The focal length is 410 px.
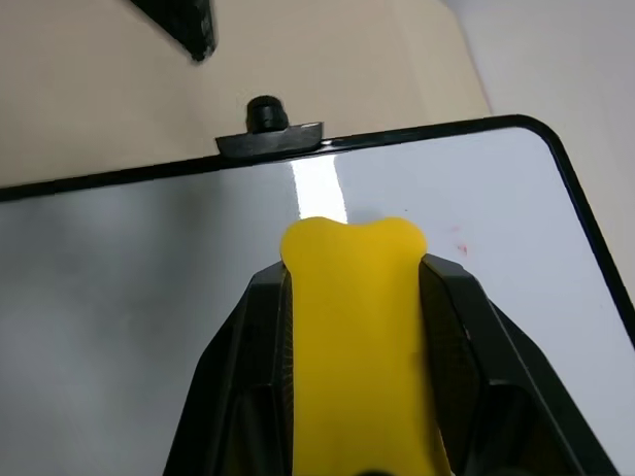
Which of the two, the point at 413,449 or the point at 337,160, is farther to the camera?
the point at 337,160

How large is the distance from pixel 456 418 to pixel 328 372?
1.04 inches

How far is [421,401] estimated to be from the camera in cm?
8.0

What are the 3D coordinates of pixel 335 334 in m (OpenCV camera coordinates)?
(0.004, 0.021, 0.088)

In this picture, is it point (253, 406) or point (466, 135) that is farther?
point (466, 135)

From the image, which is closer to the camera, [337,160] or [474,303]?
[474,303]

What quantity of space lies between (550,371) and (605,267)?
0.070 metres

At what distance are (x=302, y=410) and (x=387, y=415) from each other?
0.055 feet

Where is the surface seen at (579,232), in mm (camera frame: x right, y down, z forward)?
(78, -2, 120)

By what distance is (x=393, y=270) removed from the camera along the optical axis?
9.5 cm

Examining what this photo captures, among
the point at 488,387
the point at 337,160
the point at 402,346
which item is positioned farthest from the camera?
the point at 337,160

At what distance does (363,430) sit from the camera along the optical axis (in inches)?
3.12

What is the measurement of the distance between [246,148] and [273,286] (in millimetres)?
46

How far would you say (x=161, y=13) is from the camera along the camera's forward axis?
88 mm

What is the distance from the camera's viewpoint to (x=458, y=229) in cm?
11.9

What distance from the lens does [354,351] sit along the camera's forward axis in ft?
0.282

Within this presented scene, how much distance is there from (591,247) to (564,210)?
1.3 centimetres

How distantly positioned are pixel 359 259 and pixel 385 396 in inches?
1.22

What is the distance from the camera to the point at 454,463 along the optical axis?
0.229 ft

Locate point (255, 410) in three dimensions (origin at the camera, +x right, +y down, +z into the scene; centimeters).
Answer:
(-1.0, 2.7, 6.2)

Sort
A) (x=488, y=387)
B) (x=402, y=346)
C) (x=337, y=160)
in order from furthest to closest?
(x=337, y=160), (x=402, y=346), (x=488, y=387)

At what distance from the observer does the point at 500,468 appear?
65 mm

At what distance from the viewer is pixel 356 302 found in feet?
0.300
